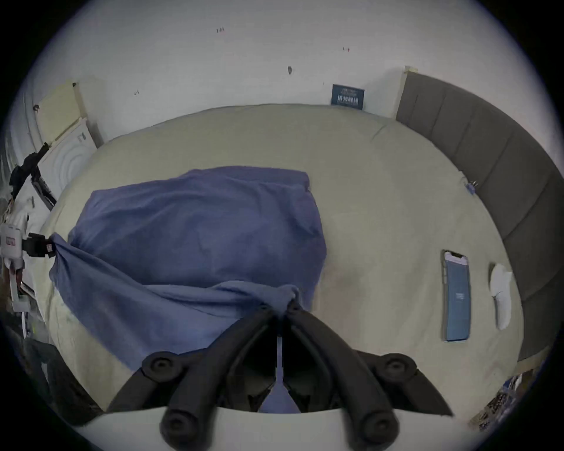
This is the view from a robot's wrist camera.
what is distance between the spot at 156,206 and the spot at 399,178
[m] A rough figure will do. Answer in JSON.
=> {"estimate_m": 0.46}
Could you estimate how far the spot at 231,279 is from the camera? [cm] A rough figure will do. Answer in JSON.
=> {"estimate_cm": 16}
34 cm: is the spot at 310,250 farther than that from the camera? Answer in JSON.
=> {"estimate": false}
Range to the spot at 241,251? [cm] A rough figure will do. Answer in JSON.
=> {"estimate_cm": 18}
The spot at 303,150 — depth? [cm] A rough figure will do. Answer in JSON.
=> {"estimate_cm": 34}
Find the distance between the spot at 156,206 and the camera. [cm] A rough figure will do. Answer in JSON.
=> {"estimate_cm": 22}
